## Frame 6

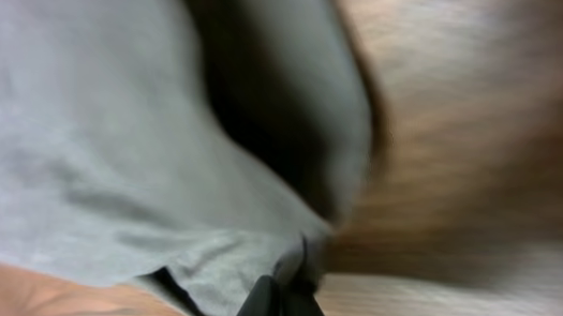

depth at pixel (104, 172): 13cm
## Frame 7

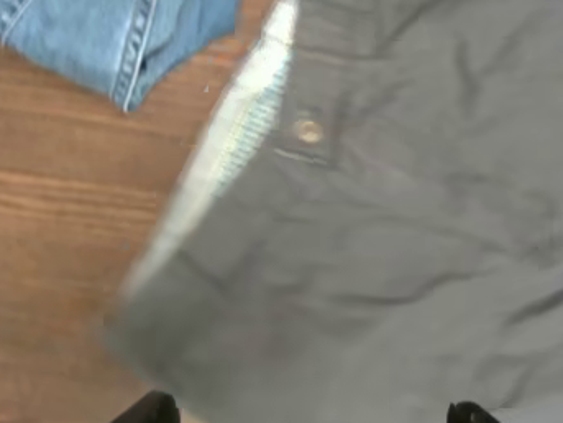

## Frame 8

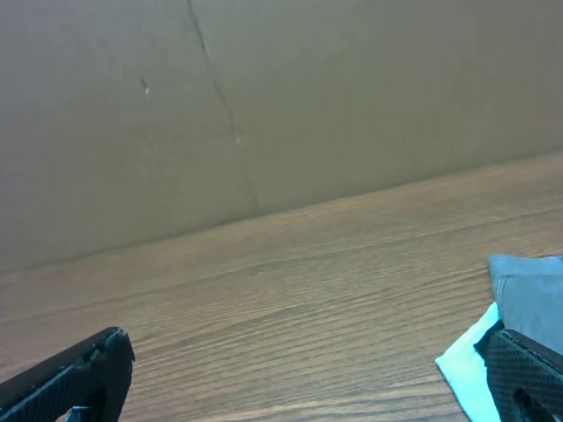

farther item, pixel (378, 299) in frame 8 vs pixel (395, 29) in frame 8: pixel (395, 29) in frame 8
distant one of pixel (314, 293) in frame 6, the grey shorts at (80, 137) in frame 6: the grey shorts at (80, 137) in frame 6
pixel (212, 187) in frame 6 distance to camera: 11cm
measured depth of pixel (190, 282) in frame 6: 13cm
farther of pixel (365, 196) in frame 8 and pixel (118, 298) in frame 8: pixel (365, 196) in frame 8
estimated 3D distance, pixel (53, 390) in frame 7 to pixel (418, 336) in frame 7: 25cm
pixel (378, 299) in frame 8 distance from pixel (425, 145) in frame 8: 32cm
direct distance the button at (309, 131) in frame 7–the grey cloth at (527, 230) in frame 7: 17cm
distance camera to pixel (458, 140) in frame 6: 6cm
